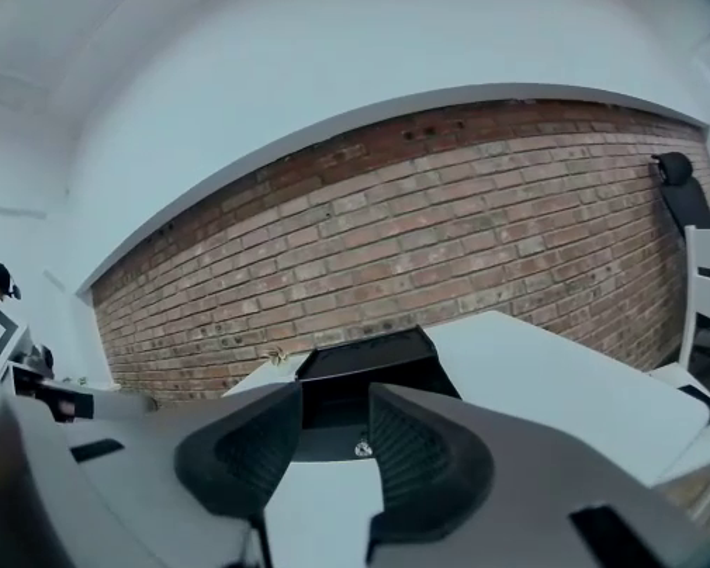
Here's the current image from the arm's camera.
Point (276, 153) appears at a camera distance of 596 mm.
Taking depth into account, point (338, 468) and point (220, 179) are 841 mm apart.
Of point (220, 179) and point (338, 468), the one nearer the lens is point (338, 468).
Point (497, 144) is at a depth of 573 mm.
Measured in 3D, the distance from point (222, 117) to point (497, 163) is 953 mm.
